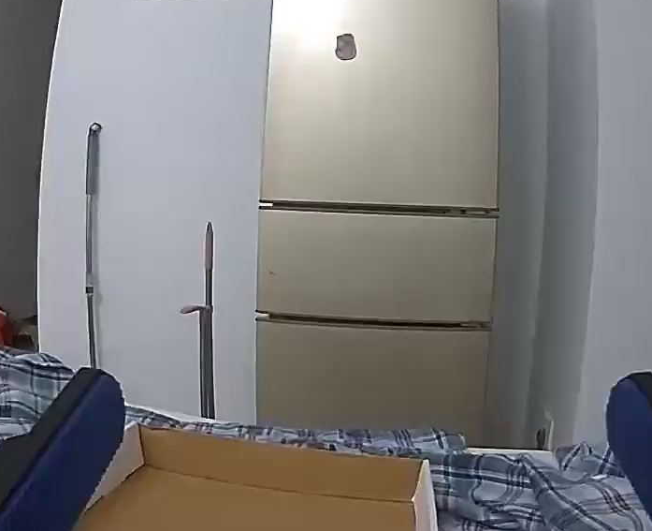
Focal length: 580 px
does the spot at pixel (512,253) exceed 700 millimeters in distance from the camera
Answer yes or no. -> yes
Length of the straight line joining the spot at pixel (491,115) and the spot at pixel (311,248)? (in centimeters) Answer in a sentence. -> The spot at pixel (491,115) and the spot at pixel (311,248) sit about 48.8 centimeters from each other.
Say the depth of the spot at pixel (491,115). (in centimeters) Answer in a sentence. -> Seen from the camera, the spot at pixel (491,115) lies at a depth of 117.8 centimeters.
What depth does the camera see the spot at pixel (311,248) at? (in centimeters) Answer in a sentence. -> From where the picture was taken, the spot at pixel (311,248) is about 125.0 centimeters away.
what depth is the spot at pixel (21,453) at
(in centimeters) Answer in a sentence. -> The spot at pixel (21,453) is at a depth of 7.8 centimeters.
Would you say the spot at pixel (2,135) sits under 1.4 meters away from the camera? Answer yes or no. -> no
